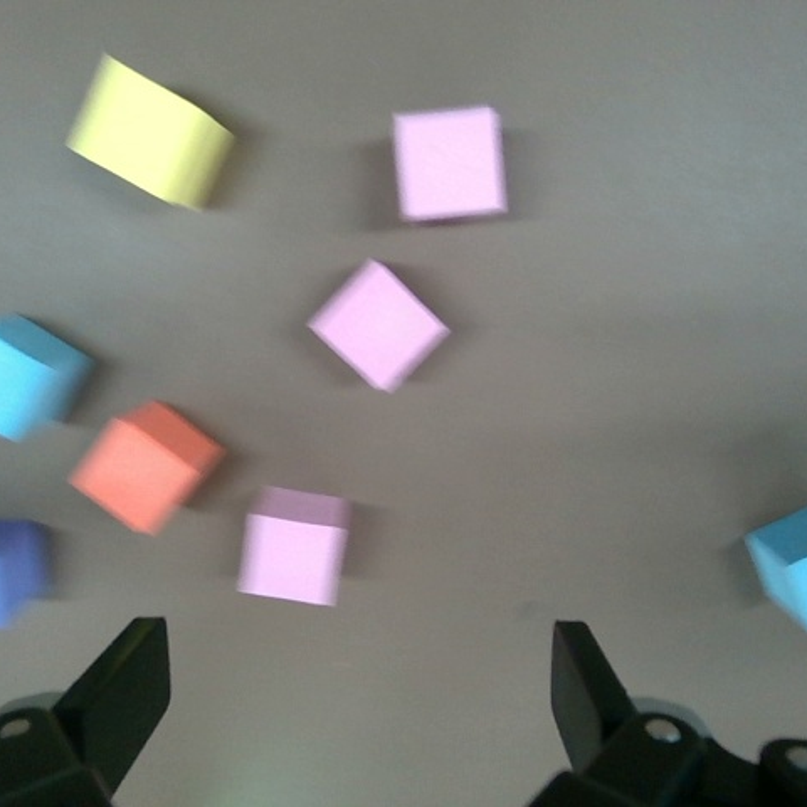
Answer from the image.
From the point of view of a person staring straight into this camera, is the orange block seen at 150,458 toward their right or left?
Answer: Right.
Seen from the camera, in which direction would pushing the pink block seen at 449,150 sideways first bring it nearer to the orange block seen at 150,458: left or right?
Answer: Left.
A crop window is centered on the pink block seen at 449,150. To re-center it on the pink cube seen at 296,530, which way should it slide, left or right?
Answer: Left.
